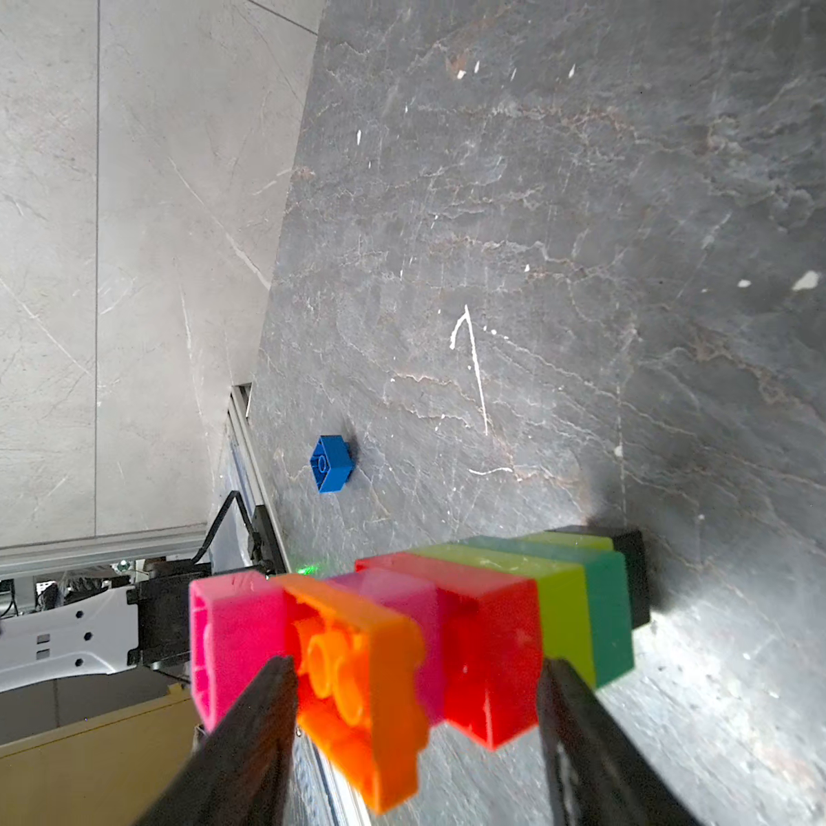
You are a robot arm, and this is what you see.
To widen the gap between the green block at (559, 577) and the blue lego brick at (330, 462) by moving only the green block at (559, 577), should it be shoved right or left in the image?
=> right
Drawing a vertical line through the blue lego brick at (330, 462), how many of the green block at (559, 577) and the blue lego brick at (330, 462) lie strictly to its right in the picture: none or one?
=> one
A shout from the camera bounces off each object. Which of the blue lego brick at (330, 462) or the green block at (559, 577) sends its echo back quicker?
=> the green block
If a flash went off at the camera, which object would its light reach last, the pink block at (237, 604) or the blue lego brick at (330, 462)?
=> the blue lego brick
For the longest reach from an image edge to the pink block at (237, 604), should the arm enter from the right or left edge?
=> right
